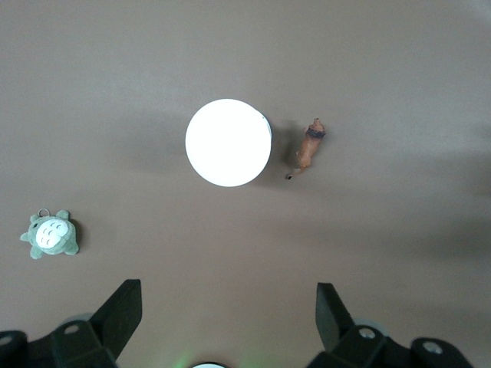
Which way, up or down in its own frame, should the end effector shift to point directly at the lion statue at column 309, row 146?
up
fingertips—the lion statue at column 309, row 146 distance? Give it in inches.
roughly 17.2 inches
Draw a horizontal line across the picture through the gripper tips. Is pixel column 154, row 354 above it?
no
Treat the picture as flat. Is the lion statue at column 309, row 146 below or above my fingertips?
above
